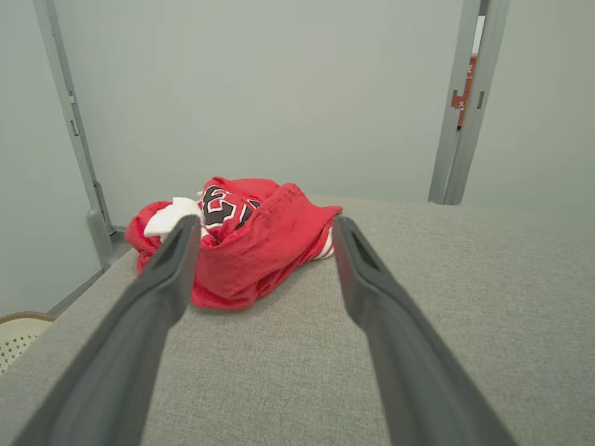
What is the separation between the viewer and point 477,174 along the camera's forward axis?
2.624 ft

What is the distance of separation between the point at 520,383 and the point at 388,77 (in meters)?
0.645

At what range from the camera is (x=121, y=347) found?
62 mm

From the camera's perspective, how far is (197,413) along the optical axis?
0.235 metres

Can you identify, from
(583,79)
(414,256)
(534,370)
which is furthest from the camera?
(583,79)

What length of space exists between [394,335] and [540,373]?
0.870 ft

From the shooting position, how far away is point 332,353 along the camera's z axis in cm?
27.7

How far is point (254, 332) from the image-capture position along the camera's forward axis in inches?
11.56

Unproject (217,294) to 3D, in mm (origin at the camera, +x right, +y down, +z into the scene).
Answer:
(-73, 66, 295)

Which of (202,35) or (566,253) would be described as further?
(202,35)

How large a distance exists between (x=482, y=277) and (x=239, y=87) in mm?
668

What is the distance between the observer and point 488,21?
0.659 m

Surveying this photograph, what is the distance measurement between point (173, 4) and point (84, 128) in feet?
1.512

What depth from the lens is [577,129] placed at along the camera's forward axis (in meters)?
0.723

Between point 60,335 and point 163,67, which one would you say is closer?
point 60,335

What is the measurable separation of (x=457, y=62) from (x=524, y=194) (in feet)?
1.128

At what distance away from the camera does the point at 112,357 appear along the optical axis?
6.0 cm

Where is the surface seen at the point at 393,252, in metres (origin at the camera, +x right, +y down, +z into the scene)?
(0.109, 0.033, 0.393)

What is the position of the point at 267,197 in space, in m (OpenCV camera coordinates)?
(-0.035, -0.030, 0.382)

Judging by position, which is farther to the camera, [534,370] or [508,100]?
[508,100]

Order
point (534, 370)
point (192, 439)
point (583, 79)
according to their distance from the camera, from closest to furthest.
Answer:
point (192, 439) → point (534, 370) → point (583, 79)

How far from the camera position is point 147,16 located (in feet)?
2.402

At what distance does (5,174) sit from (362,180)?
77.8 centimetres
